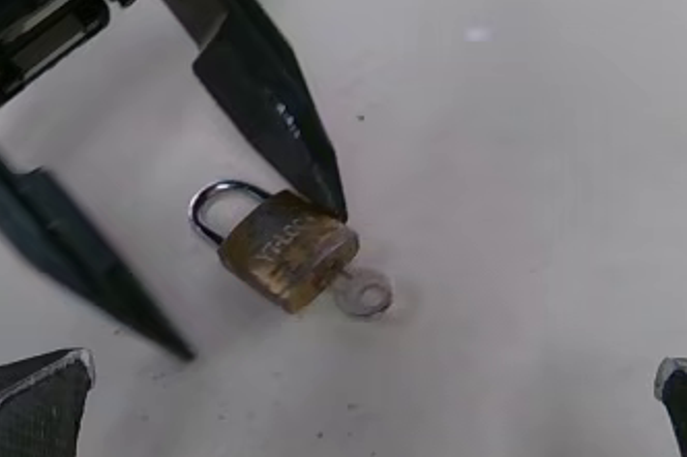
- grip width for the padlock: 2.2 centimeters
